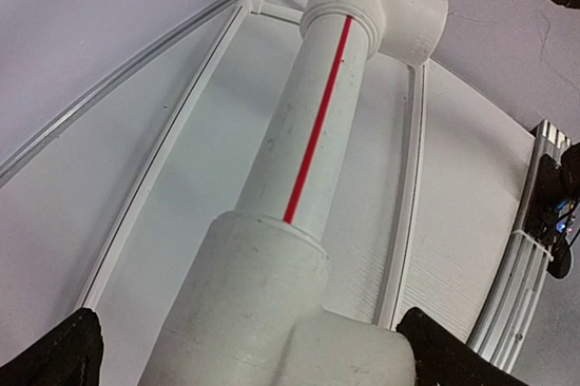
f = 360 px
Looking down the gripper's axis, the fingertips are behind the raised white pipe at (x=330, y=101) by 37 mm.
The side-to-side move that centers the gripper on the raised white pipe at (x=330, y=101) is 23 mm right.
